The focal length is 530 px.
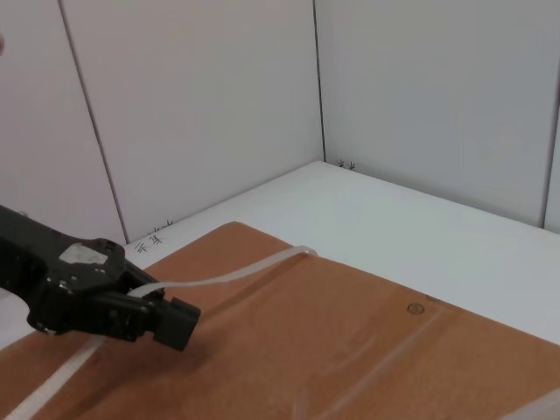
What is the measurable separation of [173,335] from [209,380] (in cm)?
7.8

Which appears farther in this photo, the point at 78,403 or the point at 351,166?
the point at 351,166

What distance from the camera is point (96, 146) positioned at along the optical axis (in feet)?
2.44

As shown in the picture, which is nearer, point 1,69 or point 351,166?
point 1,69

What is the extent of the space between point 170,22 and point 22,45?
0.20 metres

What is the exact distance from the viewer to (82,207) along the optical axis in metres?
0.75

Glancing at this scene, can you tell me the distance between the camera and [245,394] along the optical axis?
19.39 inches

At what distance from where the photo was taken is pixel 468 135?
30.56 inches

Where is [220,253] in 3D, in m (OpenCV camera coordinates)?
(-0.091, 0.059, 0.738)

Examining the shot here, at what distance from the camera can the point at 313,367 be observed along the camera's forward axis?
1.681ft

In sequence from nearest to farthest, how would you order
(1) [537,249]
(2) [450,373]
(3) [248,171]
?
(2) [450,373] → (1) [537,249] → (3) [248,171]

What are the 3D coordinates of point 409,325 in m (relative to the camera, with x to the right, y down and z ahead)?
(0.127, 0.119, 0.550)

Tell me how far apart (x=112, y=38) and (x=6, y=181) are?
231 millimetres

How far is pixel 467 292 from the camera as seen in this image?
0.62 metres

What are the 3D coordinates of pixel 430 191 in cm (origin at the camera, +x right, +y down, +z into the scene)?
(23.6, -3.3, 87.2)

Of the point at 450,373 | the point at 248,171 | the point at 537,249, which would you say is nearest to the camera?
the point at 450,373

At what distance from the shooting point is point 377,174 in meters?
0.96

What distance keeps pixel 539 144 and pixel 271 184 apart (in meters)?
0.45

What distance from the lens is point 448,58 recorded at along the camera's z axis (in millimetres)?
757

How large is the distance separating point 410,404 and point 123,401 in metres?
0.26

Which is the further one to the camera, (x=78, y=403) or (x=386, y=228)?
(x=386, y=228)

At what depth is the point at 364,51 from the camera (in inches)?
34.51

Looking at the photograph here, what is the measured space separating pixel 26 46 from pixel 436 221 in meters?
0.59
